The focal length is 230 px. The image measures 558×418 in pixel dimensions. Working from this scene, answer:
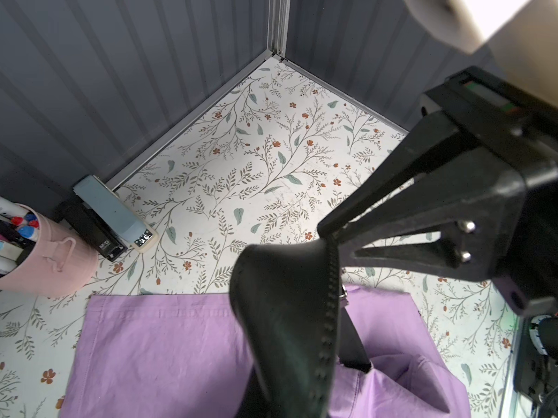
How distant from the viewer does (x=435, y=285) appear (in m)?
0.413

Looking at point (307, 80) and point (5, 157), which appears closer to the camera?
point (5, 157)

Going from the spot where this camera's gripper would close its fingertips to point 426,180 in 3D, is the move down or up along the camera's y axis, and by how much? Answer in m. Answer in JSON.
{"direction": "up", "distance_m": 0.062}

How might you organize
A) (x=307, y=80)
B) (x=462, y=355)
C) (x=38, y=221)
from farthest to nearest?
1. (x=307, y=80)
2. (x=462, y=355)
3. (x=38, y=221)

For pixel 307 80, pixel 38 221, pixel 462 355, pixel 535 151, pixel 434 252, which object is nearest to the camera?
pixel 535 151

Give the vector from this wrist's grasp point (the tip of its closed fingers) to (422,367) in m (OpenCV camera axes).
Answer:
(0.171, 0.129, 0.185)

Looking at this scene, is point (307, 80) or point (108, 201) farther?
point (307, 80)

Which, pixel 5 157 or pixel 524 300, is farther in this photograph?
pixel 5 157

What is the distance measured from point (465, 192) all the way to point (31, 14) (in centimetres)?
43.4

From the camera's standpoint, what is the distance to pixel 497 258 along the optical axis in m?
0.106

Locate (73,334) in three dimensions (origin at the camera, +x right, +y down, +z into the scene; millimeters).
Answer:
(-293, 168, 339)

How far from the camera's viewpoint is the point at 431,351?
368 millimetres

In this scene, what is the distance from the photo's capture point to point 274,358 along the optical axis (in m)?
0.061

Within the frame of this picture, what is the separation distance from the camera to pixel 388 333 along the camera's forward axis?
0.371 meters

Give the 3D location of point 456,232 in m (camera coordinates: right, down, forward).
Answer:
(0.080, 0.010, 0.105)

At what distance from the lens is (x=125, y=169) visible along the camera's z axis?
45.5cm

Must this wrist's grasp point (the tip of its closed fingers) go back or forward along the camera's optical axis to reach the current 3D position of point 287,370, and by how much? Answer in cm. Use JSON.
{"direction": "back", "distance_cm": 3.7}

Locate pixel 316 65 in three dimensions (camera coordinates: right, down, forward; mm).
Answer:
(106, -373, 648)

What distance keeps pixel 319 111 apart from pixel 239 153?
219mm

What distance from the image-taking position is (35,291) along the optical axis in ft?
1.015

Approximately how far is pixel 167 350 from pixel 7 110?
1.151 feet

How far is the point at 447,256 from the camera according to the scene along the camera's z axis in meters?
0.119

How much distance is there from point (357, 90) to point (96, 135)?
59.4 centimetres

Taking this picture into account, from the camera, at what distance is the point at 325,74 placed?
650 mm

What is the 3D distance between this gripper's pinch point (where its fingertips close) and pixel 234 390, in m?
0.304

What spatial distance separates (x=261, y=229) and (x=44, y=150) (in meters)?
0.338

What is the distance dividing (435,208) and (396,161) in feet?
0.105
